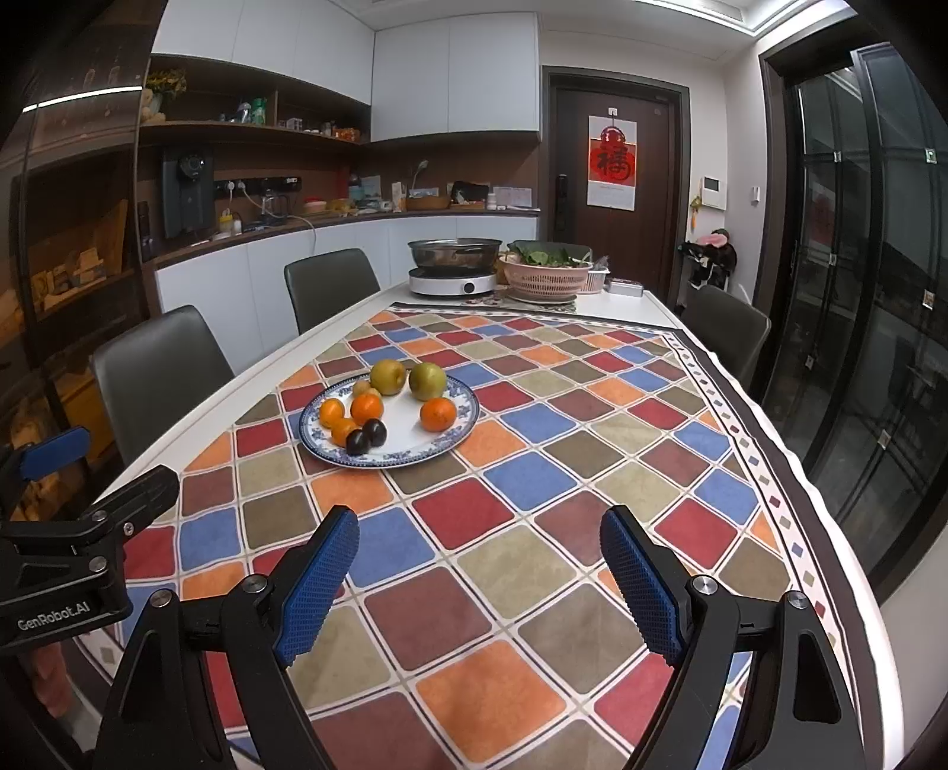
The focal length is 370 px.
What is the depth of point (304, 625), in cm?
6.8
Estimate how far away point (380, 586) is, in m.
0.241
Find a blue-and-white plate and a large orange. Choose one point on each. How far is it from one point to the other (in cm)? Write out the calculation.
Blue-and-white plate: at (409, 445), depth ≈ 38.8 cm
Large orange: at (439, 413), depth ≈ 39.6 cm
Difference in the image plane ≈ 4.7 cm
Depth difference = 39.6 - 38.8 = 0.8 cm
Distance = sqrt(difference in the image plane^2 + depth difference^2) = sqrt(4.7^2 + 0.8^2) = 4.8 cm
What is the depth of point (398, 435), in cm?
40.4
